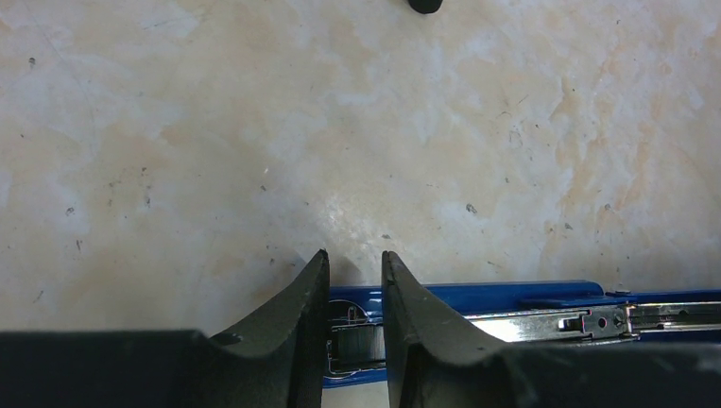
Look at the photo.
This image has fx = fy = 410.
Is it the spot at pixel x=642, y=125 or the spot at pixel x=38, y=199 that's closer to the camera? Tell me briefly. Looks like the spot at pixel x=38, y=199.
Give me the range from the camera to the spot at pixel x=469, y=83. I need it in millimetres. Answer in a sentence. The spot at pixel x=469, y=83 sits about 200 millimetres away.
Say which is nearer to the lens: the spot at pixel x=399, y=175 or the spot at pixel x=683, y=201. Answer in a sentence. The spot at pixel x=399, y=175 is nearer the lens.
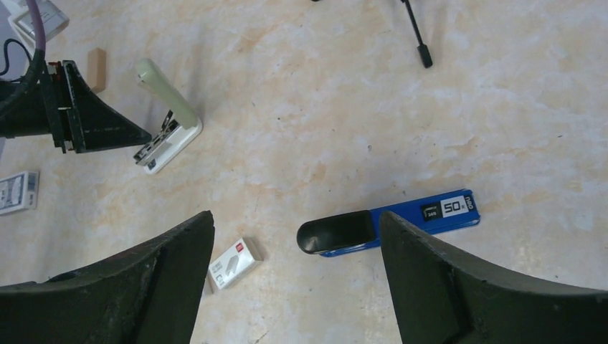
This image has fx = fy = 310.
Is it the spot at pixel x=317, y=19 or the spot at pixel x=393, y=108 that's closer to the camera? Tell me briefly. Looks like the spot at pixel x=393, y=108.
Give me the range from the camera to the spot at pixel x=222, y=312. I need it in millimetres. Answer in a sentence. The spot at pixel x=222, y=312 sits about 344 millimetres away.
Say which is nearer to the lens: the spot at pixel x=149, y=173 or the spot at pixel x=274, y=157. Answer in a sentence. The spot at pixel x=274, y=157 is nearer the lens.
